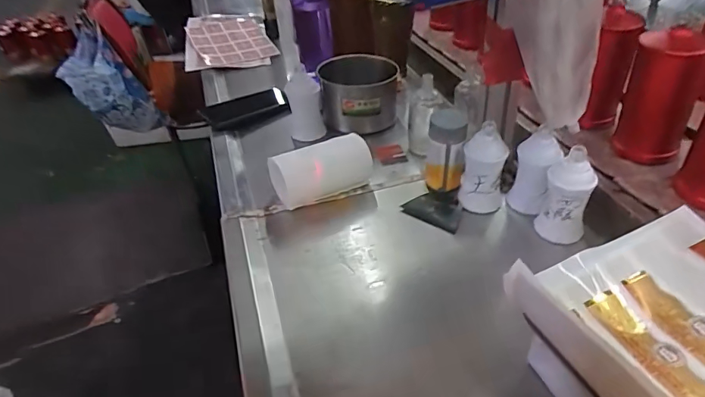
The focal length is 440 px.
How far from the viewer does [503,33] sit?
0.53 meters

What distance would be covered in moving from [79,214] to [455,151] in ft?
5.56

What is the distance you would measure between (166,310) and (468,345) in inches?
32.38

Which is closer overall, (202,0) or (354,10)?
(354,10)

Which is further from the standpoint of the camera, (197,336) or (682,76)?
(197,336)

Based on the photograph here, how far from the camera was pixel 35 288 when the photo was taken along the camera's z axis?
162.9cm

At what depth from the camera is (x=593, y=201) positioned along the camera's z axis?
523mm

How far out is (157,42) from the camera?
245.1 centimetres

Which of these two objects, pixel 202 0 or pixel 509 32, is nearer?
pixel 509 32

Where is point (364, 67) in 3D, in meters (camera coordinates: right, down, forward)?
(0.025, -0.232, 0.793)

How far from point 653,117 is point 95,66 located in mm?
1245

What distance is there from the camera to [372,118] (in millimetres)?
748

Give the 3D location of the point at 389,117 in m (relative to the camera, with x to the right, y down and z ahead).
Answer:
(0.068, -0.139, 0.771)

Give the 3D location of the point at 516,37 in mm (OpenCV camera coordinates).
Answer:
(196, -191, 514)

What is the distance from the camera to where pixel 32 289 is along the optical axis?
64.10 inches

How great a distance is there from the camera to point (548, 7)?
0.43 m

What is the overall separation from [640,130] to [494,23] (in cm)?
27.0

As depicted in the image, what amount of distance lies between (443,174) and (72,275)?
1.51 m

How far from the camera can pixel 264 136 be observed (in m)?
0.81

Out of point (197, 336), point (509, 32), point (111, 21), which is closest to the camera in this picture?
point (509, 32)

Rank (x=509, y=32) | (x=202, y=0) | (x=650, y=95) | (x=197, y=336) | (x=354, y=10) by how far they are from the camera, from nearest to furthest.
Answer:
(x=509, y=32) < (x=650, y=95) < (x=354, y=10) < (x=197, y=336) < (x=202, y=0)

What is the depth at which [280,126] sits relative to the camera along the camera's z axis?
806 mm

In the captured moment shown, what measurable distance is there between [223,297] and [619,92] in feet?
3.53
